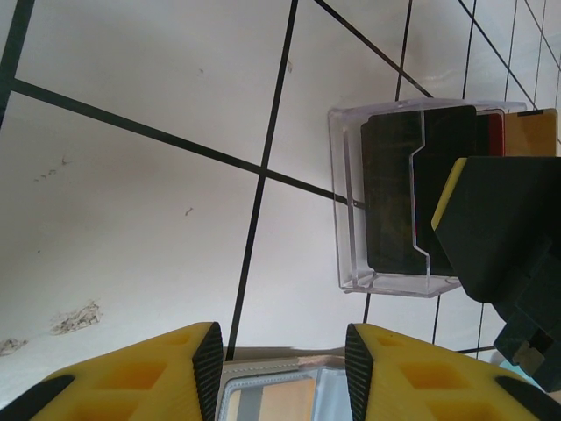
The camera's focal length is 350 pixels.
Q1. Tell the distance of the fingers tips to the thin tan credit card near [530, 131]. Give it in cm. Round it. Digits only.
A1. 21

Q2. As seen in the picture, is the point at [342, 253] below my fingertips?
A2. no

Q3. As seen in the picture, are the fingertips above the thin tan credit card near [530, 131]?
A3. no

